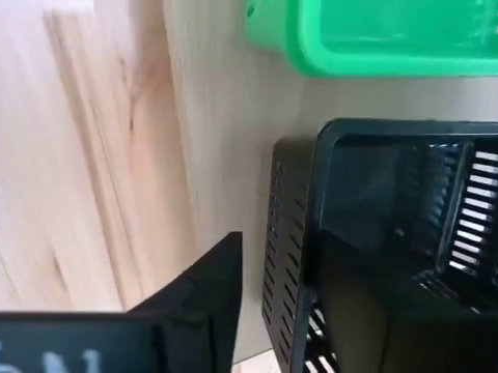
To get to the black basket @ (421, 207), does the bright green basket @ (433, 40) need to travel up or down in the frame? down
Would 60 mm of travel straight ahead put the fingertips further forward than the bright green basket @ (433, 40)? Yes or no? no
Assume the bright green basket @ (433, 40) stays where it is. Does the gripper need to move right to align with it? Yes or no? yes
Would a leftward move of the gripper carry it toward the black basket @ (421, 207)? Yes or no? no
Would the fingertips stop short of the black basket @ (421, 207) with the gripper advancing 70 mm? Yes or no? yes
